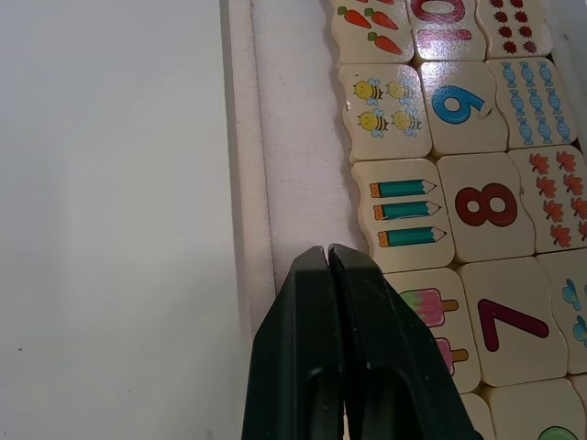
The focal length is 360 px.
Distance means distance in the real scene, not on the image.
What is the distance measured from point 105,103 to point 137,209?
39 millimetres

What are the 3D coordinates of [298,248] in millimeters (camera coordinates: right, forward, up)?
(1, 109, -9)

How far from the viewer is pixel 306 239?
0.362 ft

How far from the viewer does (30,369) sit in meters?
0.096

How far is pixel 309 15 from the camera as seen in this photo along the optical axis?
0.132 m

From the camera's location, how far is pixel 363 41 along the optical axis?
0.419 feet

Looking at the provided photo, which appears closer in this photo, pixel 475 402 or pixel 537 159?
pixel 475 402

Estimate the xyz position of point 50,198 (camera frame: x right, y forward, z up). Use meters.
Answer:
(-0.074, 0.108, 0.006)

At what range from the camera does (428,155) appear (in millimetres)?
119

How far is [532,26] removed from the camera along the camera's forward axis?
0.454 ft

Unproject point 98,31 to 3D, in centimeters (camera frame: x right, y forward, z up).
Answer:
(-6.8, 12.4, 6.5)

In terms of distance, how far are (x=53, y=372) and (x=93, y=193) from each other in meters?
0.051

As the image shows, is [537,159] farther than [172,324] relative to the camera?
Yes

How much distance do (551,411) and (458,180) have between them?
0.237 feet

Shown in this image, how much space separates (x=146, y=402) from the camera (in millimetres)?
97

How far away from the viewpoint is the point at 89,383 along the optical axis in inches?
3.80

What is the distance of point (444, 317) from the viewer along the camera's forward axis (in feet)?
0.346

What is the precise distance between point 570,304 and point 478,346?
0.113 feet

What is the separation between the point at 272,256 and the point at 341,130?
0.048 metres

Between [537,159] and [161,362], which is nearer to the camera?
[161,362]

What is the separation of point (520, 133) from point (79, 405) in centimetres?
16.0
